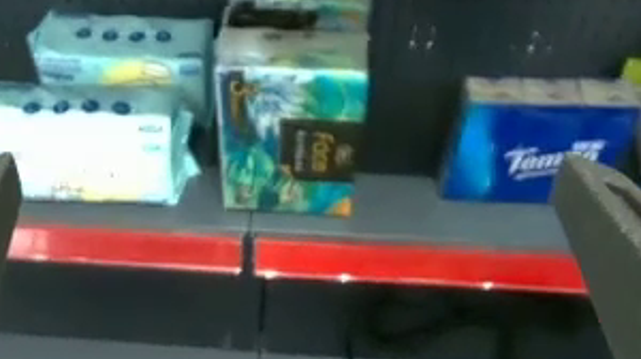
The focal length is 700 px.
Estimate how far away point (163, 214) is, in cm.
73.3
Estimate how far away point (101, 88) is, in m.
0.723
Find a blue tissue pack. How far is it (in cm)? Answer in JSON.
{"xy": [535, 120], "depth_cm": 65.3}
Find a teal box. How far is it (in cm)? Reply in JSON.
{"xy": [289, 73], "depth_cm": 59.5}
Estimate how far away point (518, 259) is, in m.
0.700
